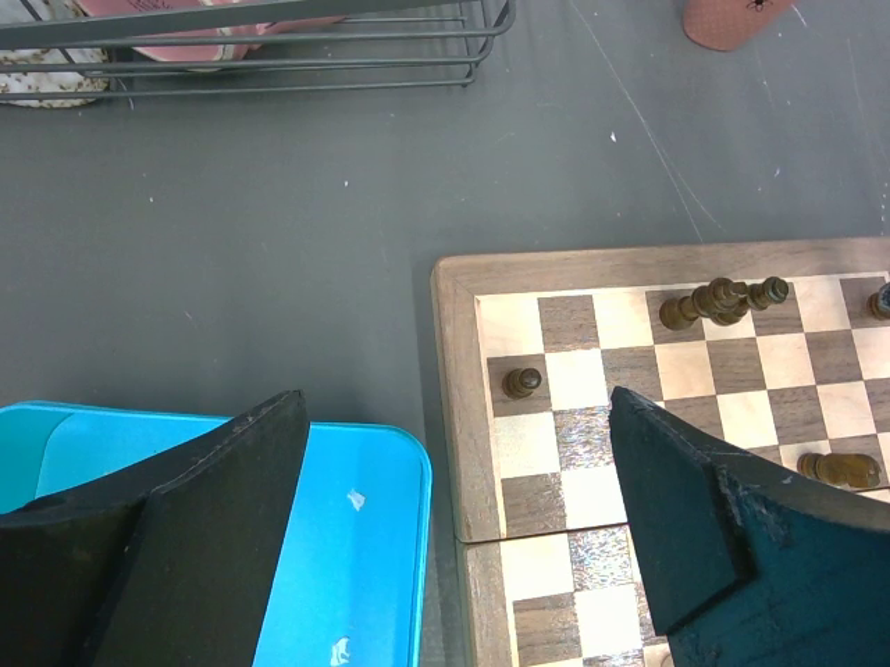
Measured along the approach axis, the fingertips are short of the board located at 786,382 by 3.6 in.
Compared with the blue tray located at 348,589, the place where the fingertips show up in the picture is higher.
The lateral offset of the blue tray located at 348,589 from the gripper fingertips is 2.1 in to the left.
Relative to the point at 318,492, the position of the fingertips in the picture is higher.
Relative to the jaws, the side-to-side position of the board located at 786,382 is 7.2 in to the right.
